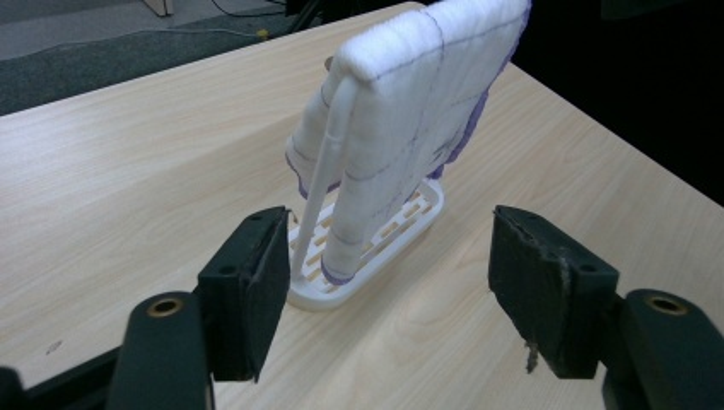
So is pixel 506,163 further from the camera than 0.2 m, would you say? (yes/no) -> yes
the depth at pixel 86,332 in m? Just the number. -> 0.224
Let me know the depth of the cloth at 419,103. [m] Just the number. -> 0.155
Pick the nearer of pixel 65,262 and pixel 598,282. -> pixel 598,282
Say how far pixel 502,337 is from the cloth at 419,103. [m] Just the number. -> 0.217
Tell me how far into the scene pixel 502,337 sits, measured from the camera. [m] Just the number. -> 0.290
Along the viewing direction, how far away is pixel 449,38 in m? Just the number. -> 0.144
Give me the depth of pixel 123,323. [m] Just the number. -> 0.232
